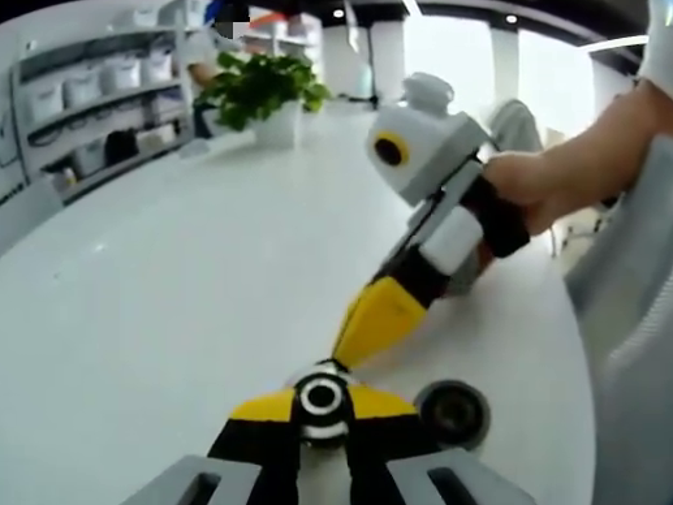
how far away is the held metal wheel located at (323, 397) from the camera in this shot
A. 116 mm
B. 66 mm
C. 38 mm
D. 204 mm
A
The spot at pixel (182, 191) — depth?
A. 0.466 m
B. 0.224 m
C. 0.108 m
A
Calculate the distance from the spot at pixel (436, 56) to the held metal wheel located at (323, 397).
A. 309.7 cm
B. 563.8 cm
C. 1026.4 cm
B
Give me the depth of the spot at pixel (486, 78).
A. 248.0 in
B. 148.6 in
B
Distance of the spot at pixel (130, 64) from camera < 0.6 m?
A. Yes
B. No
B
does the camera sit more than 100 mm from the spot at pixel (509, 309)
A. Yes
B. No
A
